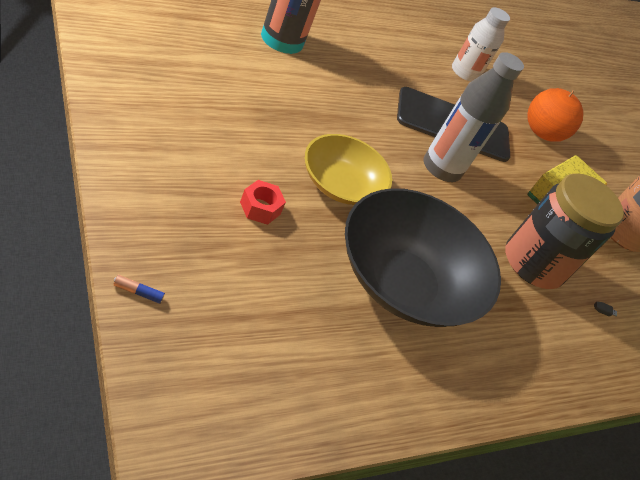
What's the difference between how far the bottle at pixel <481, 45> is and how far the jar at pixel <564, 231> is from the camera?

about 25.1 cm

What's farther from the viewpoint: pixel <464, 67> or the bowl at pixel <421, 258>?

pixel <464, 67>

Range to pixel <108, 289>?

about 61.4 cm

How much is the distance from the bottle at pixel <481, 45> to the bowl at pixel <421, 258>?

about 38.4 cm

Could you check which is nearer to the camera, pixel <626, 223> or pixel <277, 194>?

pixel <277, 194>

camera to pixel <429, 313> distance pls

about 71.1 cm

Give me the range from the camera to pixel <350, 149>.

about 81.4 cm

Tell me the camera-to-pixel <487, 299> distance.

about 70.1 cm

